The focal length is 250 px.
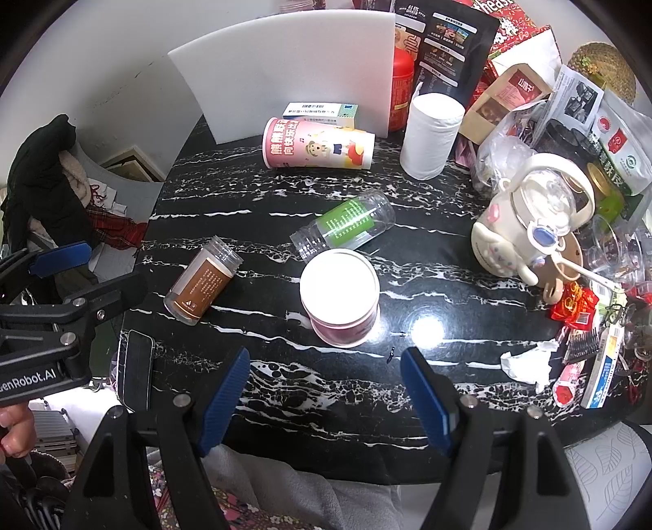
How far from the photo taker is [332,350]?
30.6 cm

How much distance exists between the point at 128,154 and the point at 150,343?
2.944 feet

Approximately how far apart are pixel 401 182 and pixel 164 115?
2.521ft

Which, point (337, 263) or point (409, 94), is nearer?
point (337, 263)

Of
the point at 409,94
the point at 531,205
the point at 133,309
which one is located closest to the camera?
the point at 531,205

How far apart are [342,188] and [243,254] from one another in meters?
0.180

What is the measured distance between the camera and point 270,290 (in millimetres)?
338

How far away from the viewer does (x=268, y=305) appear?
0.332 m

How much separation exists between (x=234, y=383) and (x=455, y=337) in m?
0.287

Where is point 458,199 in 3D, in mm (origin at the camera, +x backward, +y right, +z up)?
(-344, 214, 132)

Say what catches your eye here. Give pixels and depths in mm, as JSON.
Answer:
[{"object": "pink paper cup", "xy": [342, 297], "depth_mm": 185}]

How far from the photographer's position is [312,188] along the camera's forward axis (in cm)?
37.6

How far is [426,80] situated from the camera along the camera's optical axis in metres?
0.289

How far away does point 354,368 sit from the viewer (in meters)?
0.297

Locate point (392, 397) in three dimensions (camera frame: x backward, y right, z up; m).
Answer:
(-0.281, 0.085, -0.145)

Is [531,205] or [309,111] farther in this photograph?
[309,111]

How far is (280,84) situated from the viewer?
12.16 inches

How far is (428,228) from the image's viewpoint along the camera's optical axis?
0.336 m
